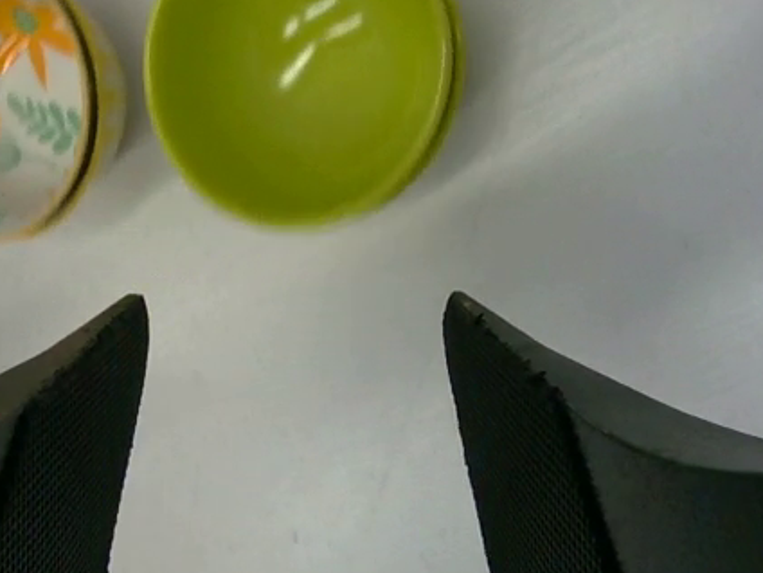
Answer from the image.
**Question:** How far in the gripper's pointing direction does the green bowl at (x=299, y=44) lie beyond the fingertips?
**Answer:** 0.142 m.

